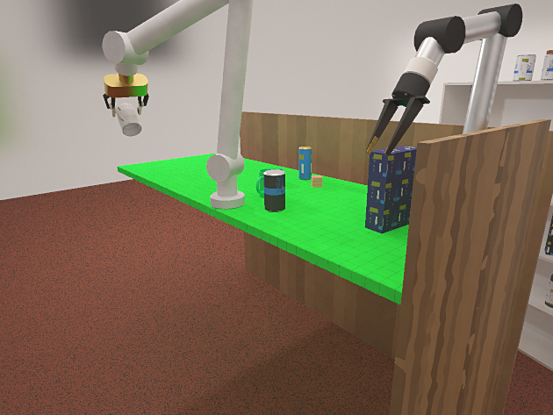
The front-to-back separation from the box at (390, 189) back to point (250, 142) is 1.32m.
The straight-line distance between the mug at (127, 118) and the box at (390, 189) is 0.91m.
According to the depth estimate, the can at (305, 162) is 1.51m from the camera.
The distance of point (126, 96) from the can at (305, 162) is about 0.70m.
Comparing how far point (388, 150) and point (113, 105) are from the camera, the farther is point (113, 105).
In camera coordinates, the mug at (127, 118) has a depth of 1.27m.
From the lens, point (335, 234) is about 0.96m away.
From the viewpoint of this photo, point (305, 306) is 2.16m away.
